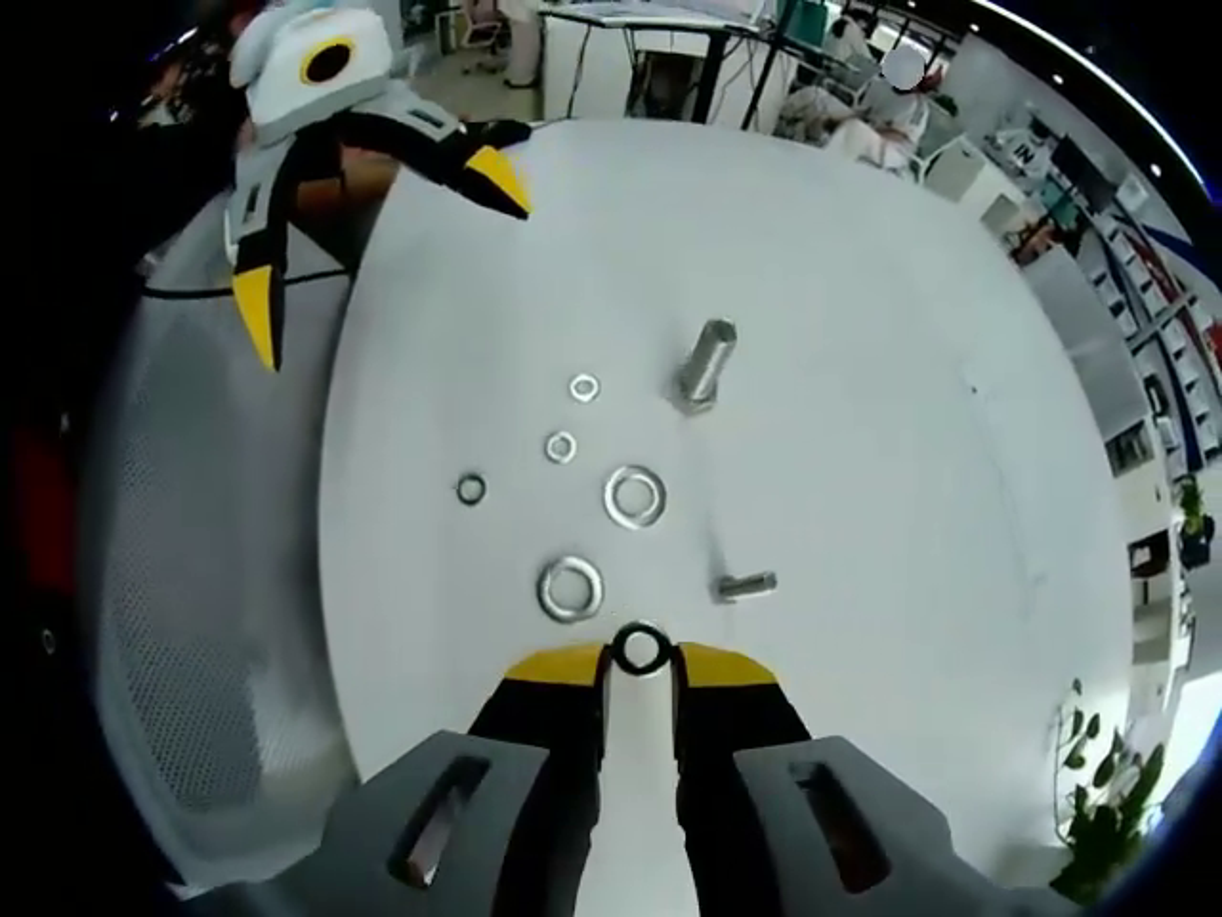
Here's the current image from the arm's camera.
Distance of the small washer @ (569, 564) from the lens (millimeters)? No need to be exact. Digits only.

211

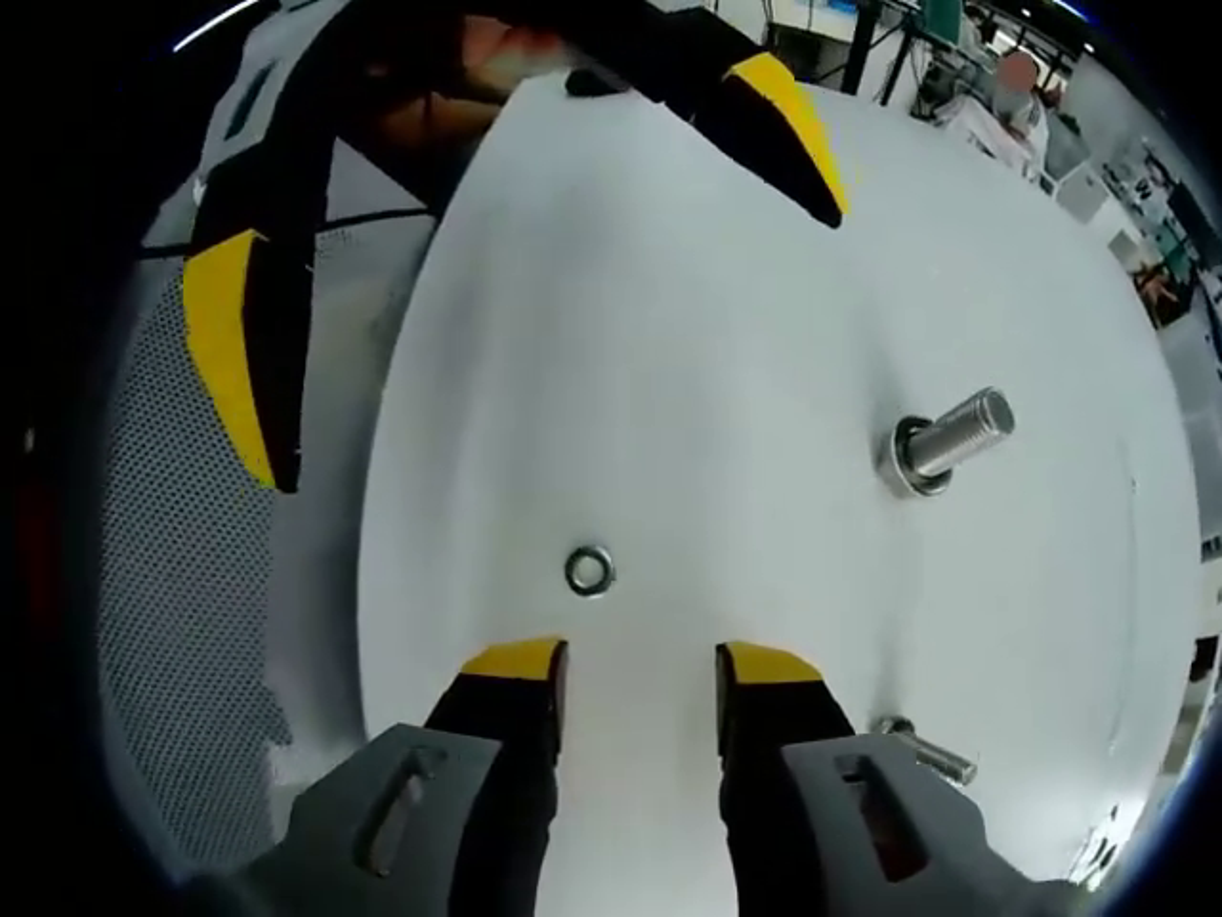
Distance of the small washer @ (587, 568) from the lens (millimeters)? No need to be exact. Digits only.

149

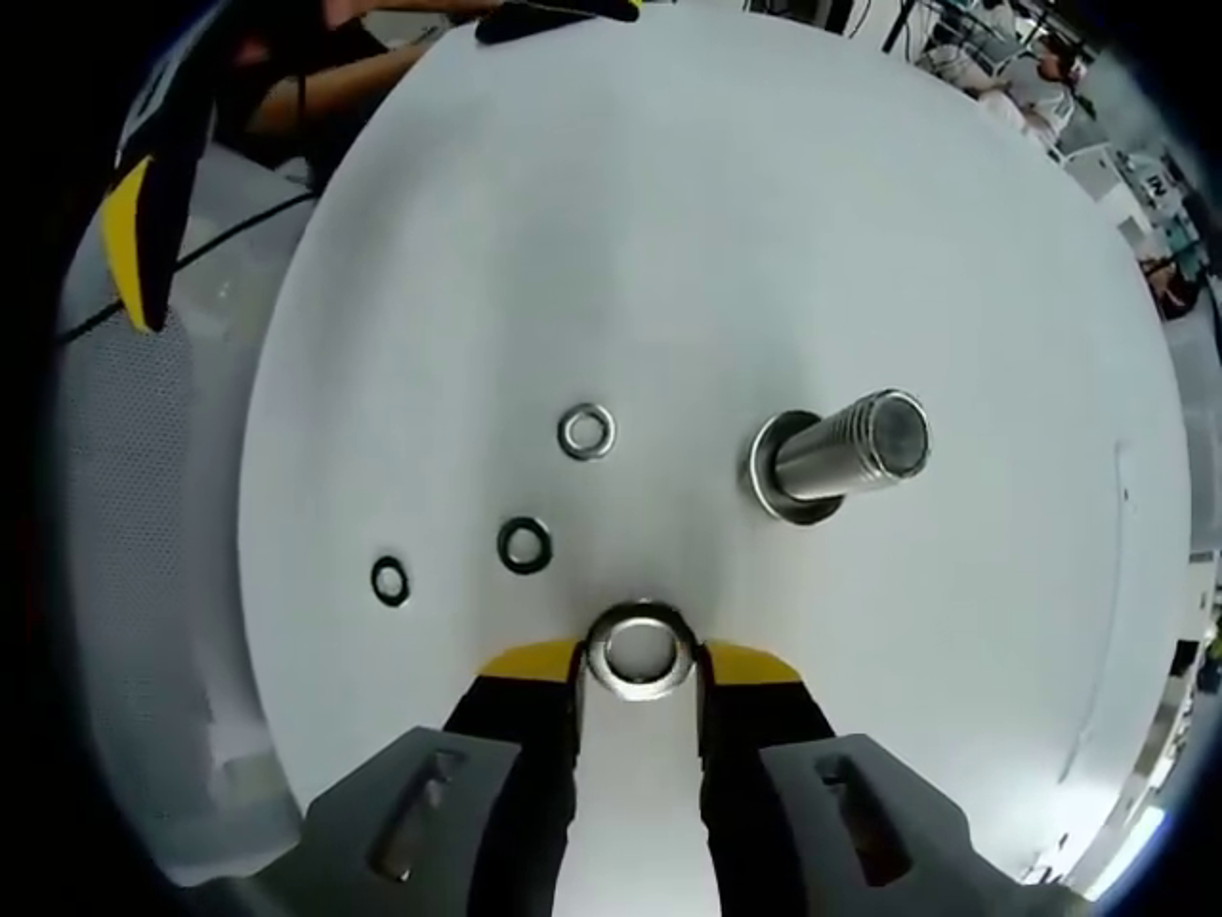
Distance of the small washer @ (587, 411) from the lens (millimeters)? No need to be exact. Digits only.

133

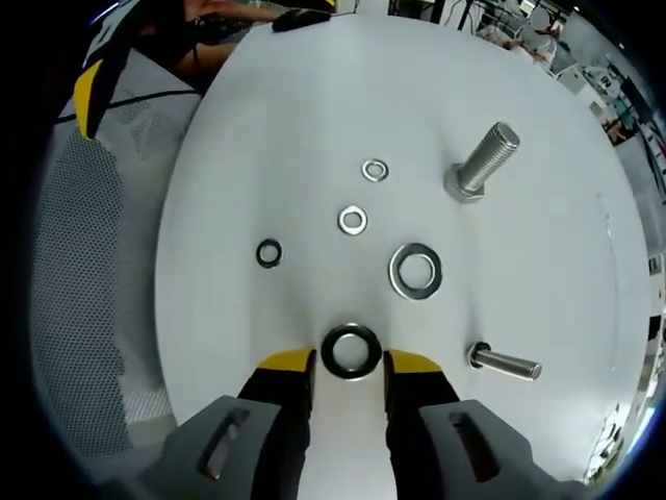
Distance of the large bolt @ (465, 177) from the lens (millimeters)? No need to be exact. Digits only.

125

